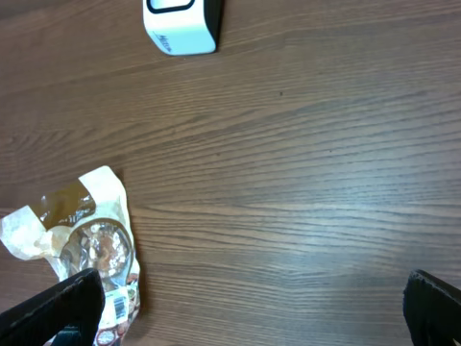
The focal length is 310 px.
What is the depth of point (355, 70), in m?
0.364
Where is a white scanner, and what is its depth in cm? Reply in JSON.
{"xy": [181, 20], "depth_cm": 38.7}
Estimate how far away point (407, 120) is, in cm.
33.4
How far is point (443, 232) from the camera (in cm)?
30.2
